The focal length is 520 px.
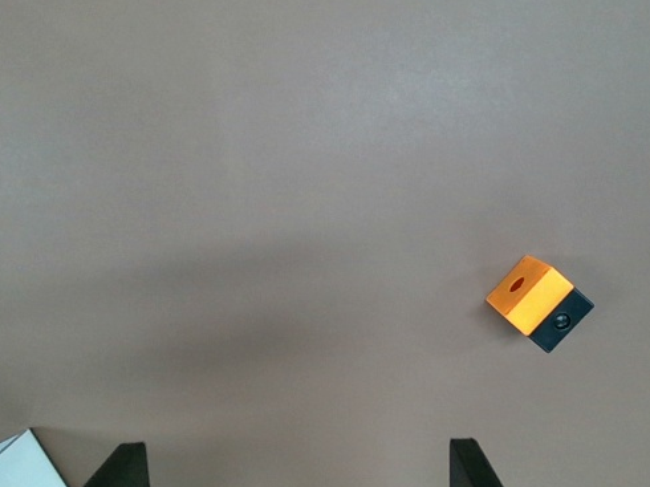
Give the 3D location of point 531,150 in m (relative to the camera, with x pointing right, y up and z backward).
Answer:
(0.230, 0.103, -0.571)

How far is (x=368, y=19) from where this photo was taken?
1.807 ft

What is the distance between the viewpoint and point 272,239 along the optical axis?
23.39 inches

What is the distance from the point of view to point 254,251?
597mm

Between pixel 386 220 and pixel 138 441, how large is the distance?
415 millimetres

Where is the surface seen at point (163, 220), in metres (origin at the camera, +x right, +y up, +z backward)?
(-0.185, 0.025, -0.593)

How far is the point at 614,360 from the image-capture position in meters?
0.612

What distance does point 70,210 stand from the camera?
59.3 cm

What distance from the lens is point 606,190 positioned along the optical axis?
1.892ft

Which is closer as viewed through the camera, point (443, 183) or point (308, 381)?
point (443, 183)

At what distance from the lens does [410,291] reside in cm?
60.1

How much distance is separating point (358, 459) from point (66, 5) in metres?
0.622

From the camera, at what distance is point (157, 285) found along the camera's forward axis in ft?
1.989

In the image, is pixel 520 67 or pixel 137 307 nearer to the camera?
pixel 520 67

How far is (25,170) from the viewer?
1.924ft

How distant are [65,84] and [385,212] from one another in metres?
0.380

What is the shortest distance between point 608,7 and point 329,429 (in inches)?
22.57

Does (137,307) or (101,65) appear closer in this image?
(101,65)

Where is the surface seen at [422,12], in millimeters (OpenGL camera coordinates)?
(104, 244, -549)

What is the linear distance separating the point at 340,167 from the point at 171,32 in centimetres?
23.1

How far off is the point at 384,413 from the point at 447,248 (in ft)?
0.720
